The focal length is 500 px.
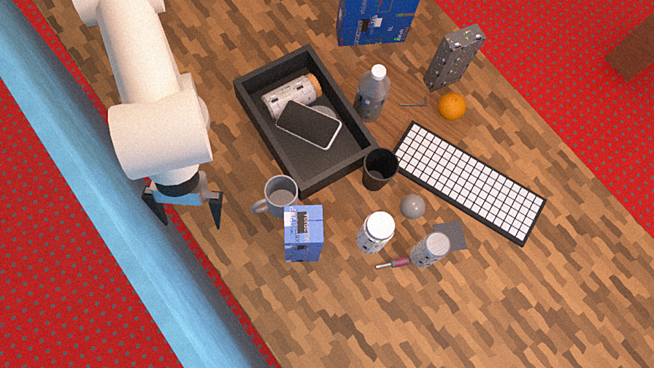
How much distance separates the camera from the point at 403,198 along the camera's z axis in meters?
1.106

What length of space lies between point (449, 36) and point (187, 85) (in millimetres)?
557

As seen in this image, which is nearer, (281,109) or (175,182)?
(175,182)

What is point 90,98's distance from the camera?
1932 mm

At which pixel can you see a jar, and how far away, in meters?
(375, 232), 0.961 meters

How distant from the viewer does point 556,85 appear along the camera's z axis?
209.1 centimetres

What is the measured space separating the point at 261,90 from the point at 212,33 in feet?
0.665

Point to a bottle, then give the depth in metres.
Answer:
(371, 93), 1.073 metres

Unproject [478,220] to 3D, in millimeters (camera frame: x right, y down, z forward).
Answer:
(340, 81, 1130)

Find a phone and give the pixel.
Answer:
(309, 124)

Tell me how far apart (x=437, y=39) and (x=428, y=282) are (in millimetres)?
619

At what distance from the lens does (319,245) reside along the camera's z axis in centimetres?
92.2

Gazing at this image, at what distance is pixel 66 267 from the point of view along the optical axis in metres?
1.731

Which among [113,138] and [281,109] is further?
[281,109]

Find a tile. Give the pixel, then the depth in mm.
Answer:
(453, 234), 1123 mm

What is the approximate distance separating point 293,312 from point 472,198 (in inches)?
18.59

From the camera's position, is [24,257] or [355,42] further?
[24,257]

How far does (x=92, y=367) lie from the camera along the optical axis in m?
1.638

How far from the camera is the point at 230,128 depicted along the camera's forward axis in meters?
1.170

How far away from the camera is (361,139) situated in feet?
3.721

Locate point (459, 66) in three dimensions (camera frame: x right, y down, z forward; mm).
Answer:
(305, -270, 1160)
